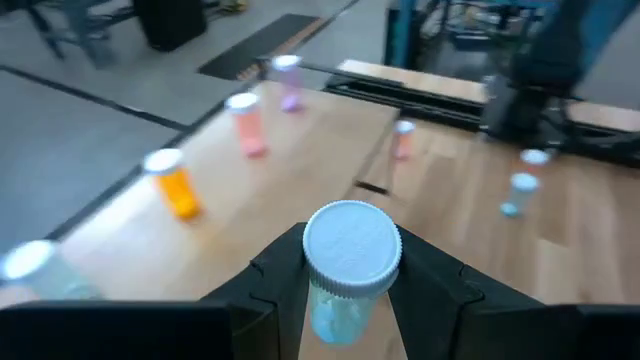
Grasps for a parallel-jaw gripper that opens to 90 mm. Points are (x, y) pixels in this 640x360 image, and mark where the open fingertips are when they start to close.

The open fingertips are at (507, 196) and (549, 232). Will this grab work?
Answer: No

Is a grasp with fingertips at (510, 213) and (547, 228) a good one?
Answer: No

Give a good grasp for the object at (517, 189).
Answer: [[493, 182], [544, 208]]

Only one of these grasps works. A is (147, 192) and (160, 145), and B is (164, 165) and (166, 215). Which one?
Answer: B

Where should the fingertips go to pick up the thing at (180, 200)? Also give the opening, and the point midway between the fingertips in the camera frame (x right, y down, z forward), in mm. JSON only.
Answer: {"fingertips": [[156, 206], [197, 166]], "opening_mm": 50, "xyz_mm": [-121, 2, 272]}

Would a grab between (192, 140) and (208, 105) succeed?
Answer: No

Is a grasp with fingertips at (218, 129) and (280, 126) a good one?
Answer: Yes

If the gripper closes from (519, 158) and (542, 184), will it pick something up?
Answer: Yes

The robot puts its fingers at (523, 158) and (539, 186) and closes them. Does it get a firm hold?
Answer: Yes

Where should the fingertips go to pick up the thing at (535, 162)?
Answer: [[509, 172], [543, 167]]

